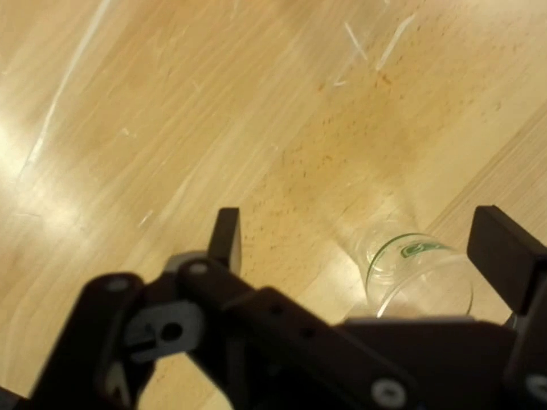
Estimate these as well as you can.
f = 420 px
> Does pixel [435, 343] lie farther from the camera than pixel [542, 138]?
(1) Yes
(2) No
2
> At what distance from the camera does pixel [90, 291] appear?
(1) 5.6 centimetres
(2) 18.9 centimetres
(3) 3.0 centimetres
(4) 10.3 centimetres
4
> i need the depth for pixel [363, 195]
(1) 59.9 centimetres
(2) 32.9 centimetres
2
